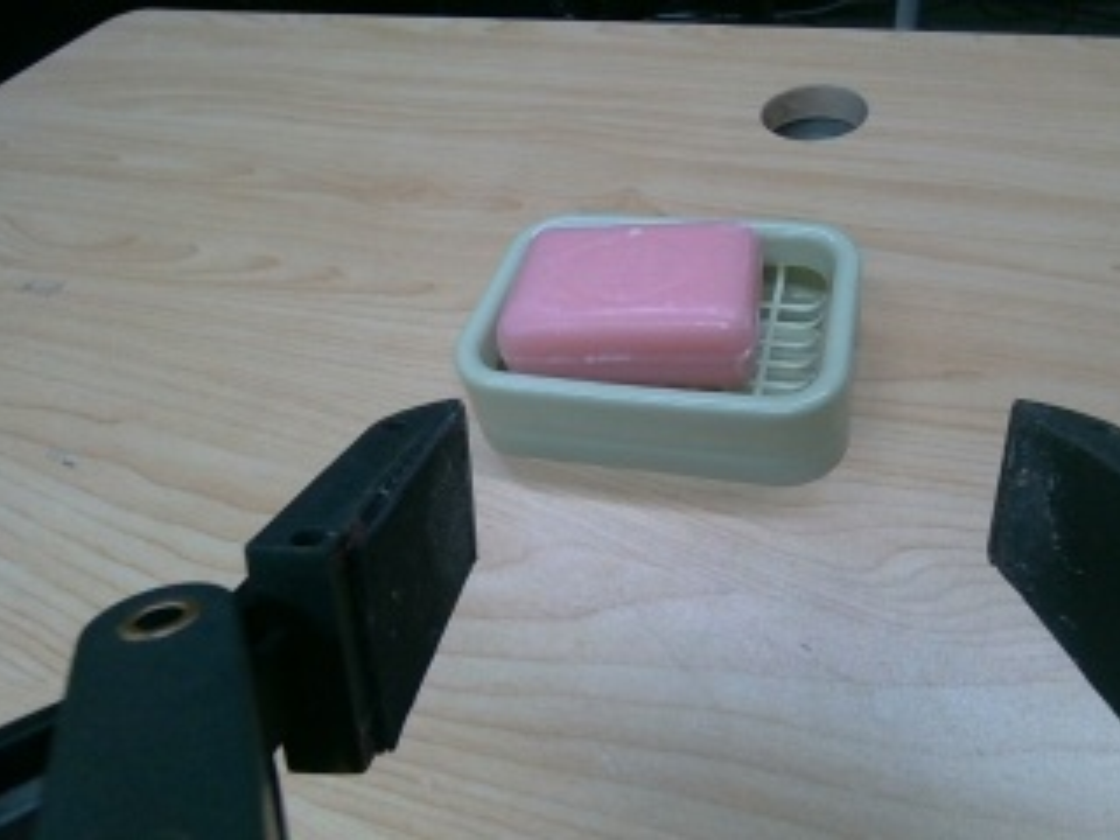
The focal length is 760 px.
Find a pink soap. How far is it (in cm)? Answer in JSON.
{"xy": [631, 306], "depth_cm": 22.3}
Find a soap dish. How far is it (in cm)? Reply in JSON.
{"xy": [761, 435], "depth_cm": 21.5}
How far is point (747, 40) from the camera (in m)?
0.411
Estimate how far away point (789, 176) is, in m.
0.329
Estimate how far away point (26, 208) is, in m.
0.397
